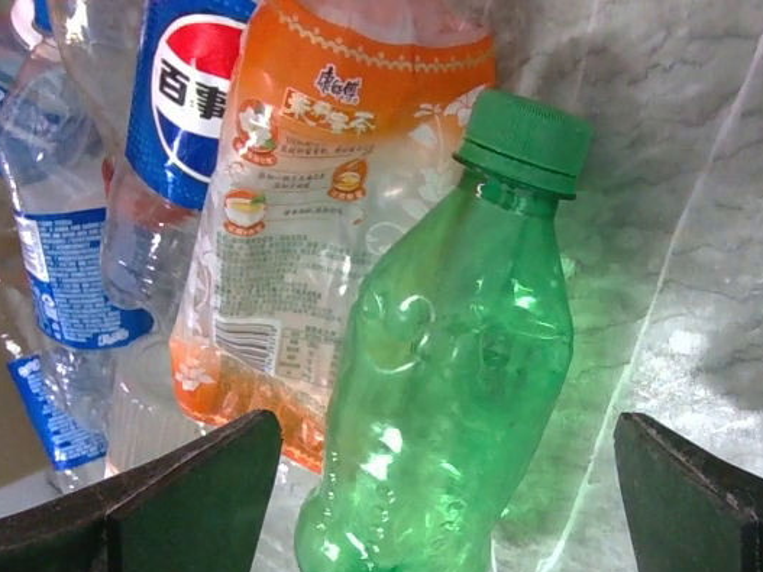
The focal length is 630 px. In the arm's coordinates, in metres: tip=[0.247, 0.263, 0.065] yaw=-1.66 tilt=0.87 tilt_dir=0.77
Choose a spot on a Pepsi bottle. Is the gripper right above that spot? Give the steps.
Pepsi bottle: at (177, 65)
Spot straight below the gripper: (464, 415)
Error right in the image ≈ -0.099 m
Error up in the image ≈ 0.083 m
Image right, in the arm's axes = (cos(yaw), sin(yaw)) = (cos(-1.66), sin(-1.66)) = (-0.089, -0.996)
Image up, in the arm's axes = (-sin(yaw), cos(yaw)) = (0.996, -0.089)
Move = error right * image right + error up * image up = -0.099 * (-0.089, -0.996) + 0.083 * (0.996, -0.089) = (0.091, 0.091) m
Goal = tip + move = (0.247, 0.263) + (0.091, 0.091) = (0.338, 0.354) m
Length of the move = sqrt(0.091^2 + 0.091^2) = 0.129 m
Lined up (within 0.02 m)? 0.129 >= 0.02, so no
